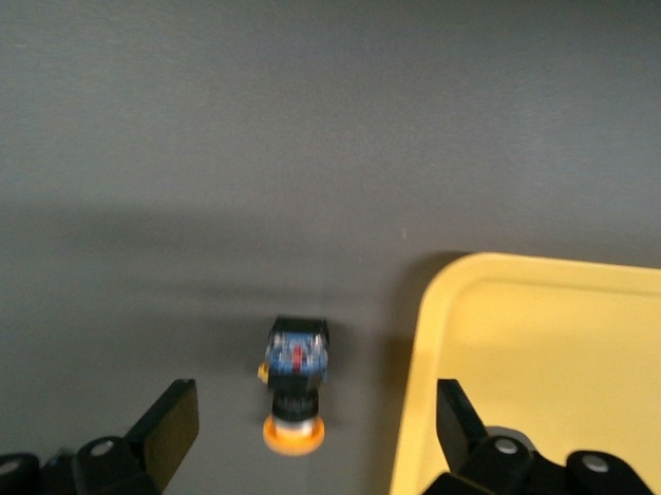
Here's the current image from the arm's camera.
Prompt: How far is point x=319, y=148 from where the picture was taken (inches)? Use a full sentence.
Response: The camera sees point x=319, y=148 at a depth of 9.4 in.

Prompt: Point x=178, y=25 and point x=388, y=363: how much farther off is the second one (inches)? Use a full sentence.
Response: Along the depth axis, point x=388, y=363 lies beyond point x=178, y=25 by 1.7 in.

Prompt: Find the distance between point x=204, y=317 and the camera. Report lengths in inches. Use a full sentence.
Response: Relative to the camera, point x=204, y=317 sits at a depth of 10.2 in.

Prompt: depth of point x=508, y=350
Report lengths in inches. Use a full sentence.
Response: Measured from the camera, point x=508, y=350 is 10.3 in away.

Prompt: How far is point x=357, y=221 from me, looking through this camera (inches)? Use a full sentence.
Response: The z-distance from the camera to point x=357, y=221 is 9.7 in.

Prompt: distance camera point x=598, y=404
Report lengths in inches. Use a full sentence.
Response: The distance from the camera to point x=598, y=404 is 10.7 in.

